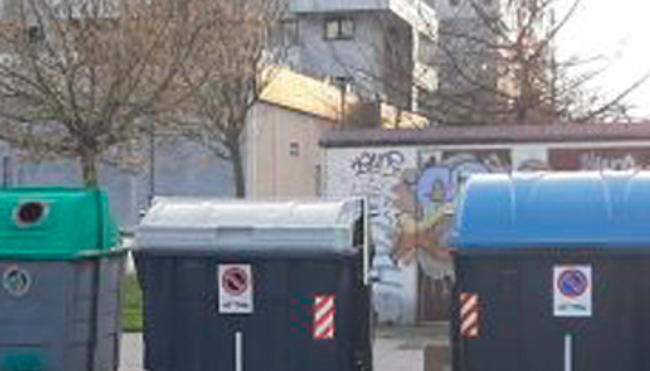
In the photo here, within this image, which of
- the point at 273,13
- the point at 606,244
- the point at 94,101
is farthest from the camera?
the point at 273,13

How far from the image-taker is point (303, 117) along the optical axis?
2925 centimetres

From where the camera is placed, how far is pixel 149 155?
26331 mm

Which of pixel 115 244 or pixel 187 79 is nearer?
pixel 115 244

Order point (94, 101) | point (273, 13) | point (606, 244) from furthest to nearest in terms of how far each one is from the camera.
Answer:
point (273, 13) → point (94, 101) → point (606, 244)

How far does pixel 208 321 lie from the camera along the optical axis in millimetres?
9785

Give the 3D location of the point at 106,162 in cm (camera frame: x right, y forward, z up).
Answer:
(-332, 2152, 36)

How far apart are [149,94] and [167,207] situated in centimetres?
901

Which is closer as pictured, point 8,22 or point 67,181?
point 8,22

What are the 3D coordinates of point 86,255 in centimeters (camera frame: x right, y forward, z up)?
(-169, 999, -49)

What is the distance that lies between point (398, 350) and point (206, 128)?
37.7 feet

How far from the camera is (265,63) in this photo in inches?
1007

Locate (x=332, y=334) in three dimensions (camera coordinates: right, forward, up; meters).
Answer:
(0.05, 9.58, -1.00)

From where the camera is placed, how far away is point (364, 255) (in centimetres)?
1006

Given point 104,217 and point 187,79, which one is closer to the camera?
point 104,217

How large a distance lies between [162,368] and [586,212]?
3.06 meters

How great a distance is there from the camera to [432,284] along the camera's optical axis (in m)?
15.5

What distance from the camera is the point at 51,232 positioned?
1001cm

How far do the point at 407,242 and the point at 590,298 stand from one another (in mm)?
6011

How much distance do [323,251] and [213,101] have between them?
45.0 feet

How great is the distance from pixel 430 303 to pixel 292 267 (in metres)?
6.12

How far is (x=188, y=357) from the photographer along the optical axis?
978cm

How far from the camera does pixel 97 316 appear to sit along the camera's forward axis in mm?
10308
